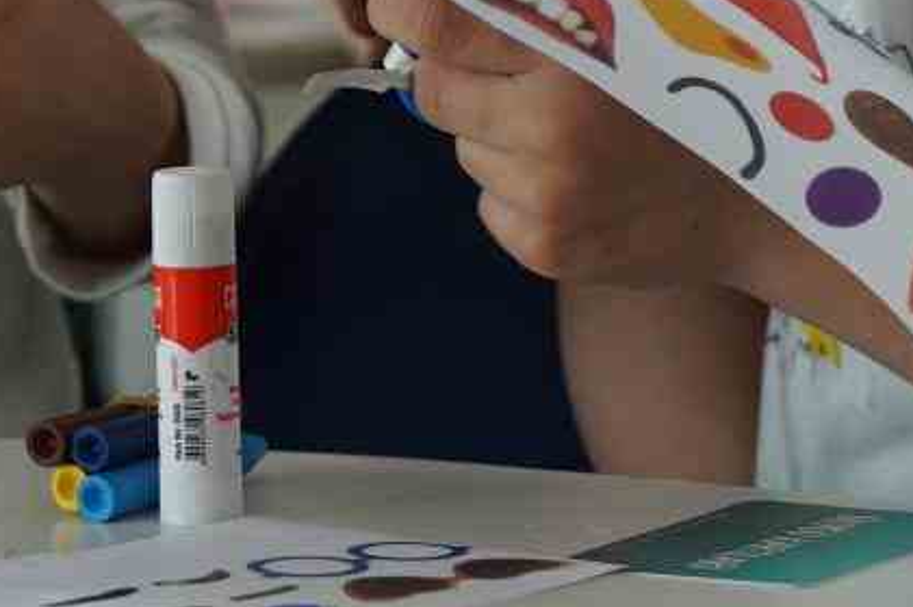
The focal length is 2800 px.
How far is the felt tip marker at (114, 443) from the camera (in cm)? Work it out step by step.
Edges: (69, 457), (157, 429)
Real span across the line of sight: about 3.2 cm
Span in the image = sqrt((157 - 69)^2 + (457 - 429)^2) = 92 px
Depth = focal length * real span / span in the image = 2800 * 3.2 / 92 = 97.4 cm
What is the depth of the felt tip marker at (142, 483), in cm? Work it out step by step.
Edges: (71, 504), (265, 456)
Real span across the line of sight: about 6.8 cm
Span in the image = sqrt((265 - 71)^2 + (504 - 456)^2) = 200 px
Depth = focal length * real span / span in the image = 2800 * 6.8 / 200 = 95.2 cm
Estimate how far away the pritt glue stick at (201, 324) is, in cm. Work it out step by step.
Edges: (190, 166), (201, 526)
Real span across the line of sight: about 12.2 cm
Span in the image = sqrt((201 - 190)^2 + (526 - 166)^2) = 360 px
Depth = focal length * real span / span in the image = 2800 * 12.2 / 360 = 94.9 cm
